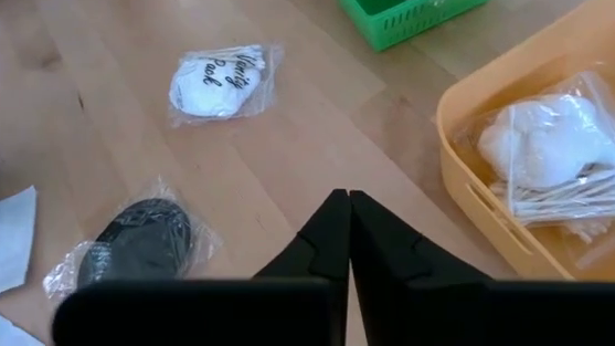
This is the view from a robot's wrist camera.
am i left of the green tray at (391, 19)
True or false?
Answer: True
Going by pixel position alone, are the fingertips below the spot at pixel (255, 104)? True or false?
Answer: True
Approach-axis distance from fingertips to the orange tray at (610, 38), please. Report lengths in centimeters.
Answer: 18.5
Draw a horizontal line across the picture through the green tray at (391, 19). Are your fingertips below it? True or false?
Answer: True
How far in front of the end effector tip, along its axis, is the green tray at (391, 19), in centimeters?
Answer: 21.8
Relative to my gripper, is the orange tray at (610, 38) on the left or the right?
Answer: right
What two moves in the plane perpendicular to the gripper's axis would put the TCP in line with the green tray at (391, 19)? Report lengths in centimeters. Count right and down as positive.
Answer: 5.0, -5.0
